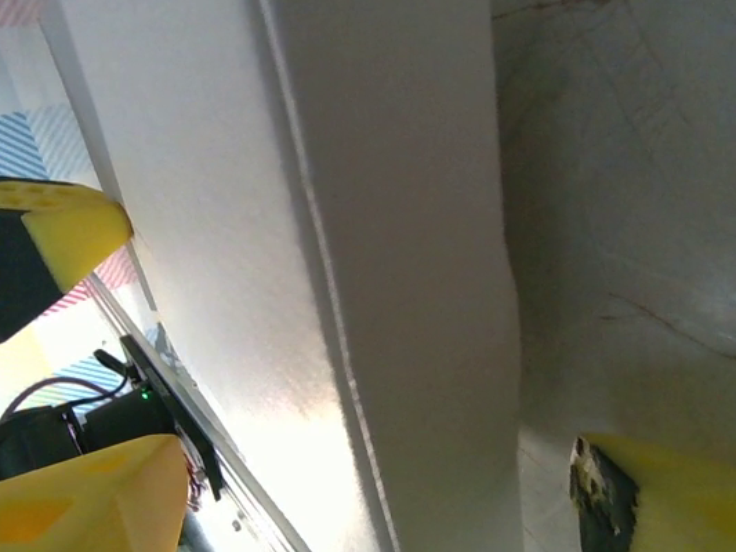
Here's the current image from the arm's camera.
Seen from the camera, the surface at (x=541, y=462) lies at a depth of 11.9 cm.
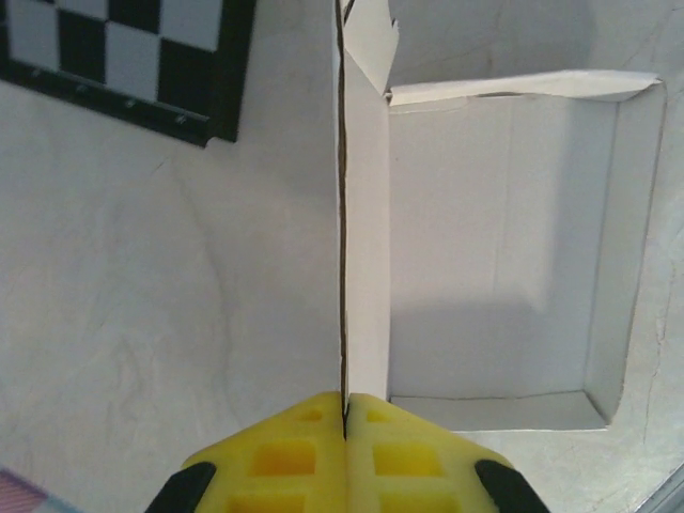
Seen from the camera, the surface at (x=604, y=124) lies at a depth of 23.9 cm.
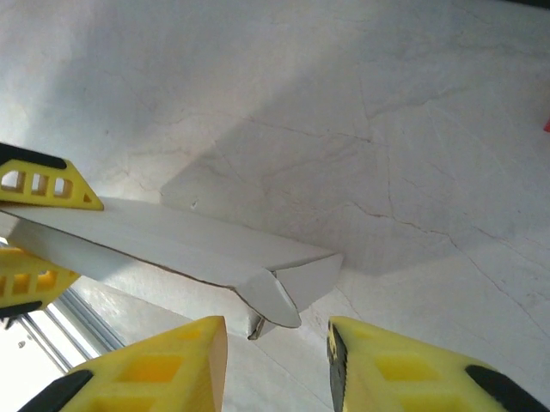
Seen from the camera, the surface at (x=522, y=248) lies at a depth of 20.5 cm.
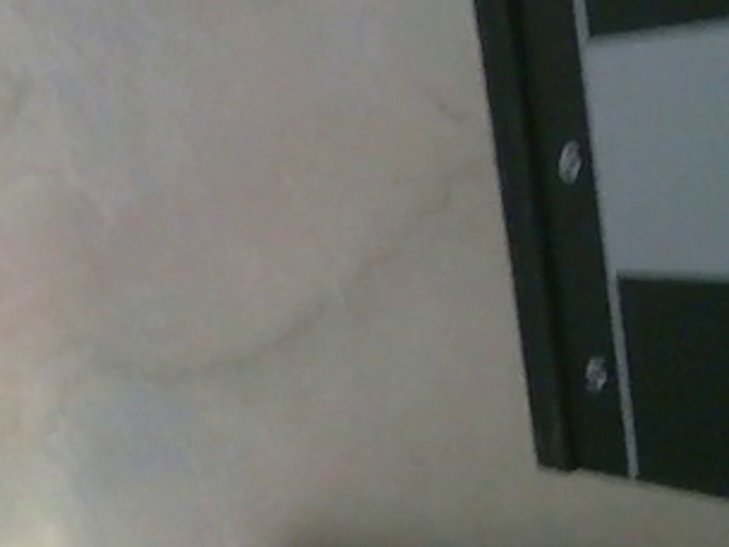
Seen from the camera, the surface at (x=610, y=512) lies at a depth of 23.7 cm.
